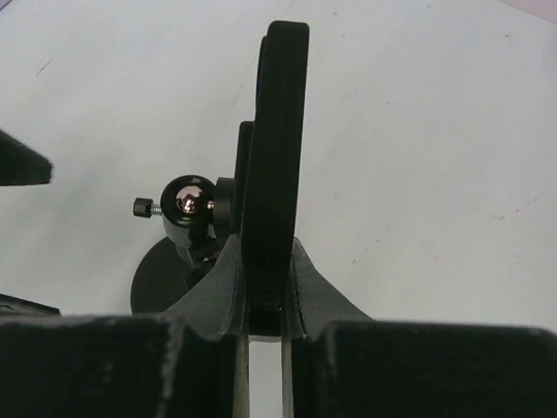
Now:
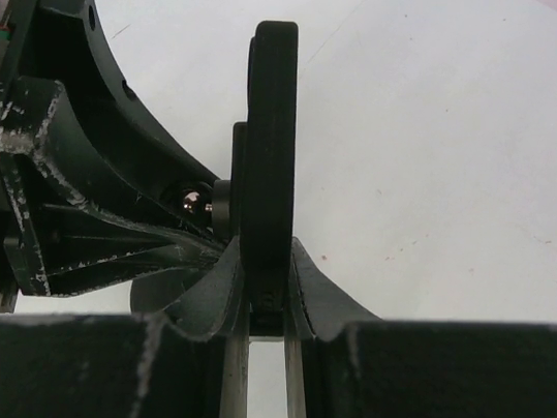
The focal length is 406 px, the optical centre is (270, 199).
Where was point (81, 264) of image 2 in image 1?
hidden
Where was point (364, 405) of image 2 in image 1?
on the gripper
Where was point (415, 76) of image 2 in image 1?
[354, 73]
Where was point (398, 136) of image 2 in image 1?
[346, 135]
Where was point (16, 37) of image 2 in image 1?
moved
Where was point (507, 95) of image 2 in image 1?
[443, 80]
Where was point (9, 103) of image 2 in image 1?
out of view
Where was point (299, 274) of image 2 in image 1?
on the gripper
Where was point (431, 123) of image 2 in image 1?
[376, 118]
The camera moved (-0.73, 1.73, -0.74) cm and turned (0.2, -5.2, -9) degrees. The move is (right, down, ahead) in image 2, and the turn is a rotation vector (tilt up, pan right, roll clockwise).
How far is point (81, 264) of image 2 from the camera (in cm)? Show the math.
Match in image 1: hidden, so can't triangulate
Depth by eye ≈ 15.9 cm
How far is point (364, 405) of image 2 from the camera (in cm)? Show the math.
Match in image 1: it moves with the camera, so can't triangulate
Depth by eye ≈ 3.4 cm
